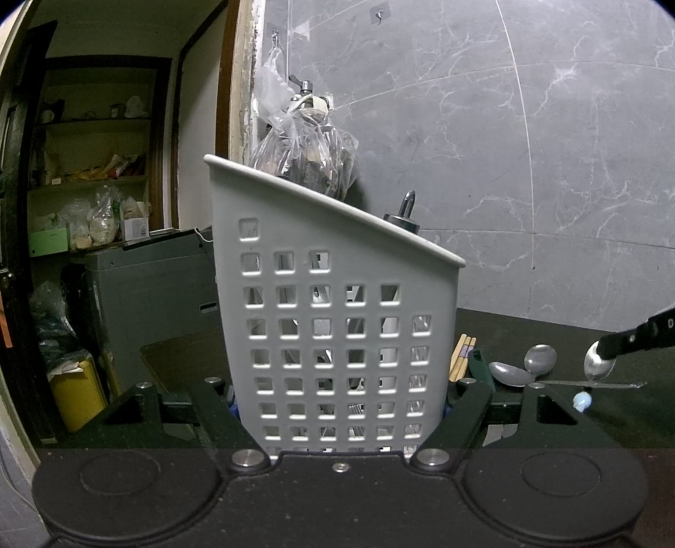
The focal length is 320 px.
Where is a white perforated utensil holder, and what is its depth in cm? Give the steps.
Position in the image: (338, 320)
Edges: (220, 305), (457, 299)
Span in the image = √((457 - 220)² + (305 - 299)²) = 237 px
True span ≈ 7.3 cm
Depth = focal length · true span / span in the image = 320 · 7.3 / 237 = 9.9 cm
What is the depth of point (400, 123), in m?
0.563
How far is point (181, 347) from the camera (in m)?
0.394
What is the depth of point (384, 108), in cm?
58.1
